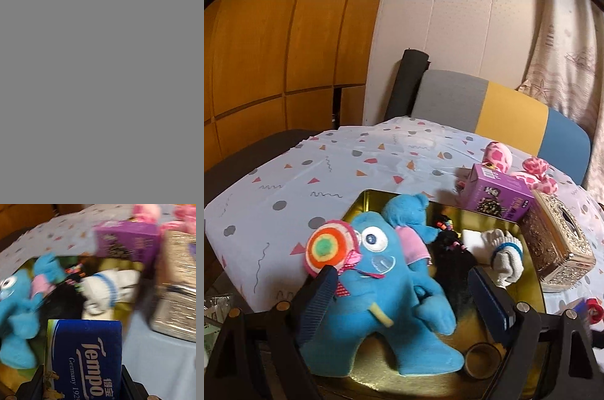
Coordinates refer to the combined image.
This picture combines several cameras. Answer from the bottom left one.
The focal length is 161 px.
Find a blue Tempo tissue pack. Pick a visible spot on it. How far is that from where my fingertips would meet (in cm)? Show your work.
Where the fingertips would meet: at (82, 369), depth ≈ 12.9 cm
Blue Tempo tissue pack: at (85, 373), depth ≈ 9.5 cm
Ahead = object depth − fingertip depth = 9.5 − 12.9 = -3.4 cm
Right of the fingertips ≈ 0.1 cm
Down from the fingertips ≈ -0.7 cm
Distance = √(ahead² + right² + down²) = √((-3.4)² + 0.1² + (-0.7)²) = 3.5 cm
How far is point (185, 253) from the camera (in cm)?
16.8
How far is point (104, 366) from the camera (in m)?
0.10
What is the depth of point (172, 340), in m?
0.22
